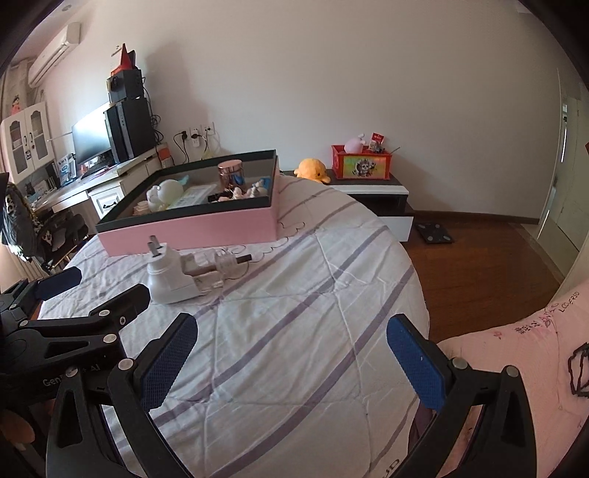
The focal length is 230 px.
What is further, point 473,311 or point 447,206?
point 447,206

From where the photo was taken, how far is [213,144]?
4.265ft

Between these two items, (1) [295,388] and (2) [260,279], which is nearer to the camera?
(1) [295,388]

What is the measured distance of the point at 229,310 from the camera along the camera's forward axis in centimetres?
19.6

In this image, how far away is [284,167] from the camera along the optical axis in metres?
1.413

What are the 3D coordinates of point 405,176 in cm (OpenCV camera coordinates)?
(82.5, -54.2, 141.3)

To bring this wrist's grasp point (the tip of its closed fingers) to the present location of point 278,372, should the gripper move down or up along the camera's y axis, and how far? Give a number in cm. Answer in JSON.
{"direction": "down", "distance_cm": 5.0}

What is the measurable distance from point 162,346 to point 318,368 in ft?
0.364

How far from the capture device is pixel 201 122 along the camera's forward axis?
120.1cm

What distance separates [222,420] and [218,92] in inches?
59.57

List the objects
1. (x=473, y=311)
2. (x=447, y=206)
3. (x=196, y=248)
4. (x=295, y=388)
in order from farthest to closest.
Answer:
(x=447, y=206) → (x=473, y=311) → (x=196, y=248) → (x=295, y=388)

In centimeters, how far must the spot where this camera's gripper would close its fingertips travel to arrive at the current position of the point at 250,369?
6.2

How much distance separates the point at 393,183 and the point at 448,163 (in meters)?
0.675

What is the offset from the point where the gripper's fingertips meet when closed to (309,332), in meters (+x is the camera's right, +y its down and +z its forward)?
(0.014, 0.027, 0.043)

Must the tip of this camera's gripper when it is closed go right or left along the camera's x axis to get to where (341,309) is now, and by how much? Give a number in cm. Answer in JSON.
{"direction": "right", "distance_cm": 4.2}

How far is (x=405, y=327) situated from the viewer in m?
0.090

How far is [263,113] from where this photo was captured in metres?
1.190

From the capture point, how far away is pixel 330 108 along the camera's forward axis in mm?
1166

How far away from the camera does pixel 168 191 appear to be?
1.064ft

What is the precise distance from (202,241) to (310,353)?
19.4 centimetres

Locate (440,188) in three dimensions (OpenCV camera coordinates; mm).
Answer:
(1176, -495, 1445)

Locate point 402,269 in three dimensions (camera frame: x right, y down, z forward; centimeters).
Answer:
(11.8, 1.8, 21.9)

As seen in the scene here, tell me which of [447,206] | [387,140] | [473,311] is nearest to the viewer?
[473,311]

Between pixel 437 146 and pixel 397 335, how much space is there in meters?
1.717

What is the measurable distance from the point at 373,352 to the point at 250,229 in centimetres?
19.0

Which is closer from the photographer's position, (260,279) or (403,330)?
(403,330)

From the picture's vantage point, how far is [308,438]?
0.106 metres
